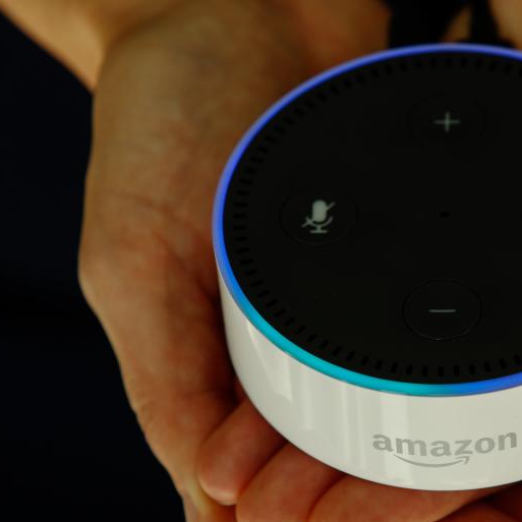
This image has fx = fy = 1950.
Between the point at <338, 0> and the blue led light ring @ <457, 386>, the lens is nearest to the blue led light ring @ <457, 386>.
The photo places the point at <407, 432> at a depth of 13.6 inches.
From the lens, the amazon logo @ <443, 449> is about 13.7 inches away.
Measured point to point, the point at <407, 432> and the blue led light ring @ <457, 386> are 0.6 inches apart.
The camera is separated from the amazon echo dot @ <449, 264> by 14.1 inches.
